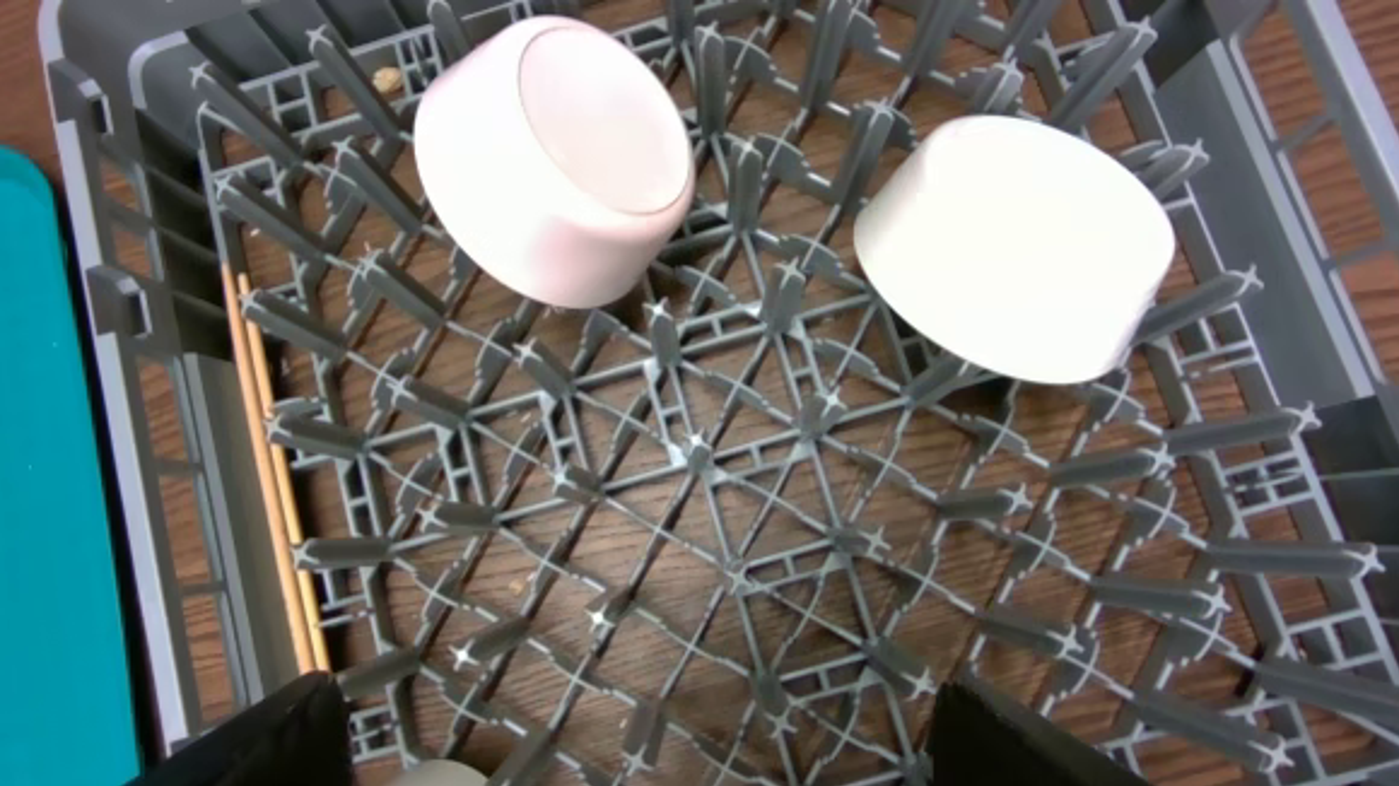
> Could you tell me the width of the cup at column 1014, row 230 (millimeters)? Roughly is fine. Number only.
104
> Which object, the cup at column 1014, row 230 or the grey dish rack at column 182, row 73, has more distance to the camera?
grey dish rack
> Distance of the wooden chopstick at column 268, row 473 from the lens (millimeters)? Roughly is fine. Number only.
372
